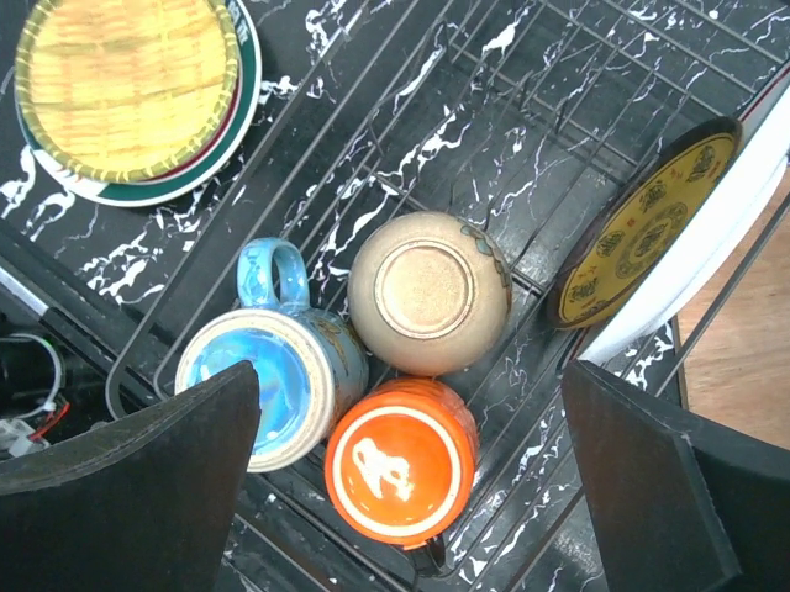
- Which direction, right or left, would a robot push the yellow plate at 638,227 to get it to the orange mug at 401,447?
= left
- Which way does the rack at 482,128 need to move relative to the camera to reach the blue mug at 300,345, farther or closer?
= closer
- which way from the rack at 482,128 is the gripper in the image, left or right?
= left
- gripper close to the blue mug at 300,345: should it move right or left to back off?
= right
